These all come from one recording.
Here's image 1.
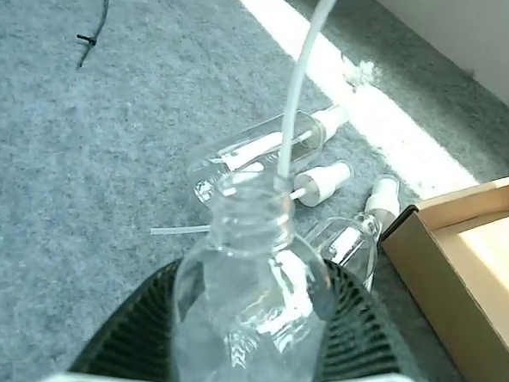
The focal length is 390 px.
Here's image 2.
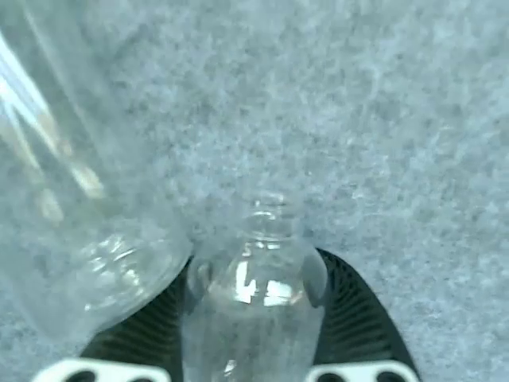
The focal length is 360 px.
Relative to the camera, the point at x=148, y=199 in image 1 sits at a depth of 23.1 cm.
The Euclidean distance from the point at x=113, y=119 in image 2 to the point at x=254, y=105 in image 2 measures 4.0 cm.
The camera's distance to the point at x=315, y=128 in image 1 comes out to 27.6 cm.
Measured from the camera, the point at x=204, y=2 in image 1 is 39.4 cm away.
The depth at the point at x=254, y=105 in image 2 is 10.1 cm.
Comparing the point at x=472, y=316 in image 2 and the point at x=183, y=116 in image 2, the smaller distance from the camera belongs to the point at x=183, y=116 in image 2.
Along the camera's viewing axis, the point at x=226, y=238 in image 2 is 11.0 cm out.
